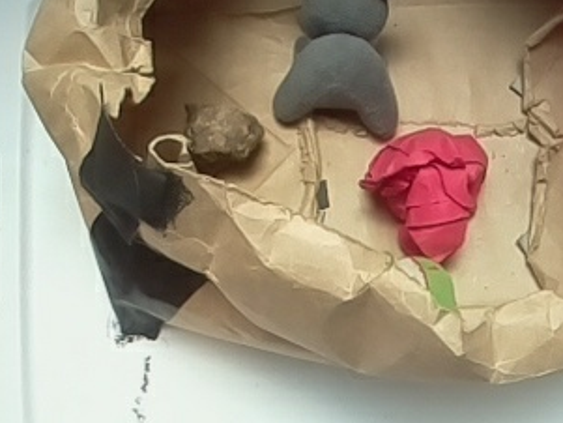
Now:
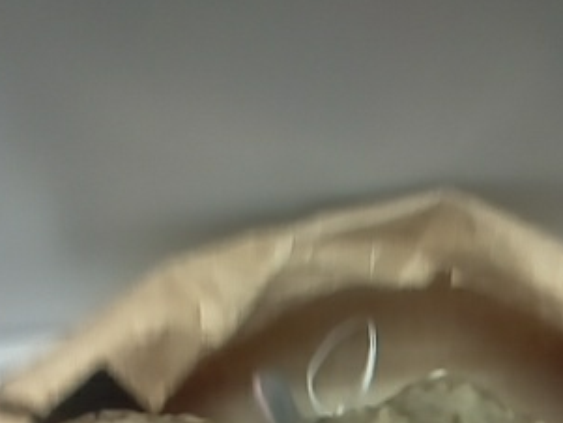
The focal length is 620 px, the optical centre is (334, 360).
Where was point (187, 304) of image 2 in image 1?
out of view
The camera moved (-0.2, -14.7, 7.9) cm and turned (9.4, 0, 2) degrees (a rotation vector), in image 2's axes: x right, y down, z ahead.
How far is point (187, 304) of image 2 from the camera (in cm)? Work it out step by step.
Same point in image 1: out of view, so can't triangulate
Estimated depth ≈ 15.6 cm
